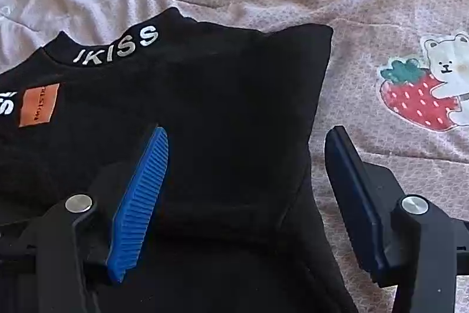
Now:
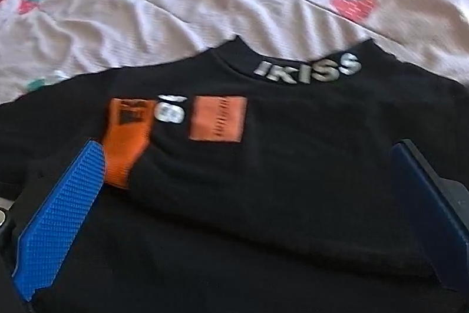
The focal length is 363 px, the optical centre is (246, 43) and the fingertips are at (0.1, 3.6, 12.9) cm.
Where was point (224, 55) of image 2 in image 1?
[51, 51]
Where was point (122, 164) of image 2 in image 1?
out of view
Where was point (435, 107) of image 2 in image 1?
[221, 58]
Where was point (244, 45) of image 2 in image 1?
[68, 39]
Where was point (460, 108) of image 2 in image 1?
[249, 53]
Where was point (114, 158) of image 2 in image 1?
out of view
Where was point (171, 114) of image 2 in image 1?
[4, 107]
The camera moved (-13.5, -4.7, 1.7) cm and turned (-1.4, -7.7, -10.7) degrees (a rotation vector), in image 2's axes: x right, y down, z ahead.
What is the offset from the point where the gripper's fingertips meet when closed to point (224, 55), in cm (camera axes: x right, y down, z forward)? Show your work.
Same point in image 1: (51, 51)
Lens distortion: too large to triangulate
Estimated depth ≈ 35.3 cm
Right of the camera = (x - centre x) · depth / focal length = (224 - 246) · 35.3 / 363 = -2.1 cm
Down from the camera = (y - centre y) · depth / focal length = (55 - 43) · 35.3 / 363 = 1.2 cm
Offset = (right, down, depth) - fingertips = (-2.1, 1.2, 35.3) - (0.1, 3.6, 12.9) = (-2.2, -2.4, 22.4) cm
Between the fingers? no
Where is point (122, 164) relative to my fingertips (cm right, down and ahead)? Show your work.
Same point in image 1: out of view, so can't triangulate
Estimated depth ≈ 26.3 cm
Right of the camera ≈ -9.7 cm
Down from the camera ≈ 9.5 cm
Offset = (right, down, depth) - fingertips = (-9.7, 9.5, 26.3) - (0.1, 3.6, 12.9) = (-9.8, 5.9, 13.4) cm
Between the fingers? no
